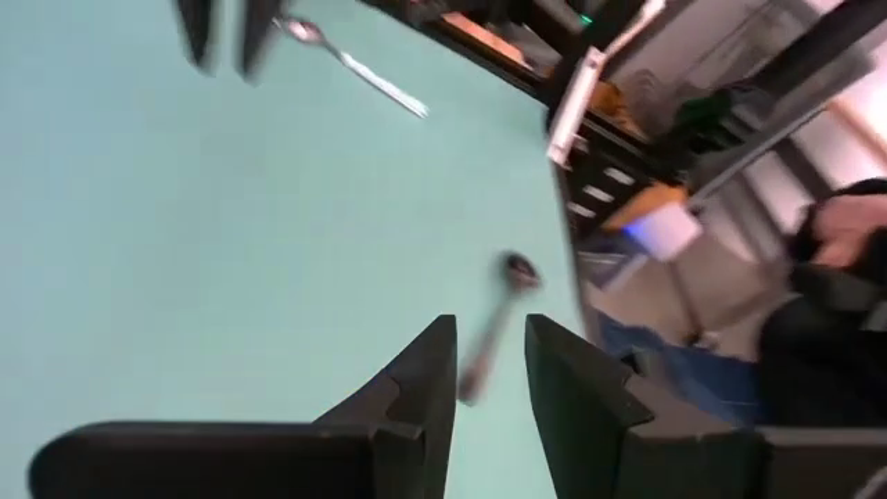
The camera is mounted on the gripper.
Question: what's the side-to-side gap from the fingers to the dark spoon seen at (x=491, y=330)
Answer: right: 0.023 m

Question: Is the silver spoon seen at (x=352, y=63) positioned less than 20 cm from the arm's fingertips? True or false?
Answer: false

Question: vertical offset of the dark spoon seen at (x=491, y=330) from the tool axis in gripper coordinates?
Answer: down: 0.121 m

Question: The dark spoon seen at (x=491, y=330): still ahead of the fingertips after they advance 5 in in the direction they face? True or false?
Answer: true

